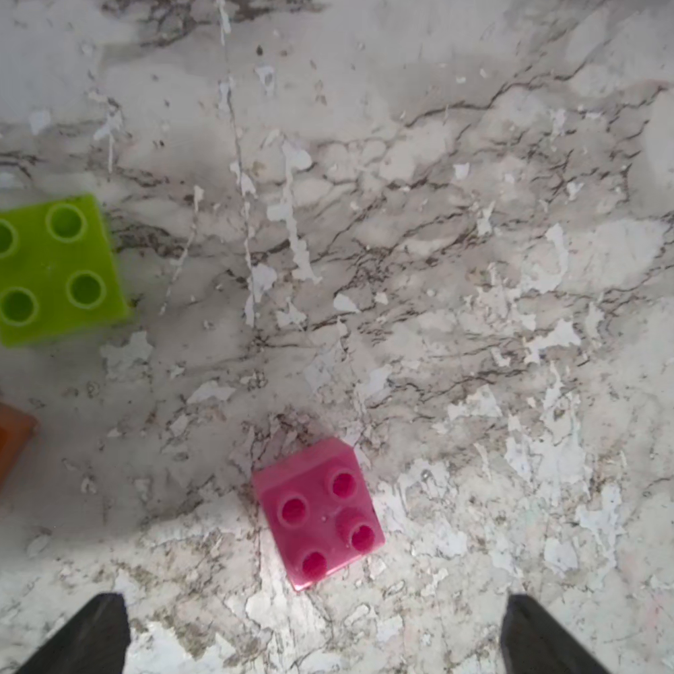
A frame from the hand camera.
> What left-right shift would put the TCP in line with the lime green brick? (in centimeters) No need to be exact. Tell me briefly.
Roughly 7 centimetres left for the lime green brick.
> fingertips to the lime green brick, forward component along the gripper's pointing direction only? (in centimeters) No need to be exact. Tell me briefly.
Approximately 5 centimetres.
> How far is the lime green brick from the tool's pointing line, up or down, in the wrist camera image? (in centimeters) No need to be exact. Answer in a sentence.
Move 6 centimetres up.
